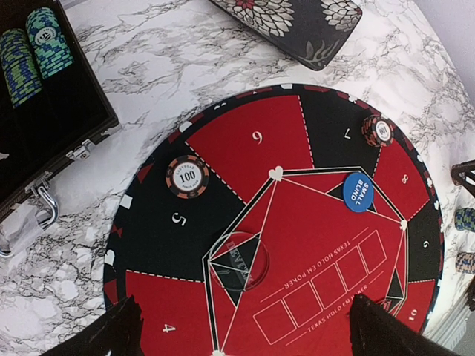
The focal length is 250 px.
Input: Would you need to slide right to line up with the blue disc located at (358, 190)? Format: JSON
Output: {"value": true}
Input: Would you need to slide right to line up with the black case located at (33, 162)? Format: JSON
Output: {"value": false}
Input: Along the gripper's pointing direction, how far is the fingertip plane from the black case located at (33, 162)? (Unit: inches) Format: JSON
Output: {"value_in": 4.1}
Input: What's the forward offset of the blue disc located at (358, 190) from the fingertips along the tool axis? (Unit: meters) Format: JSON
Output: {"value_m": 0.188}
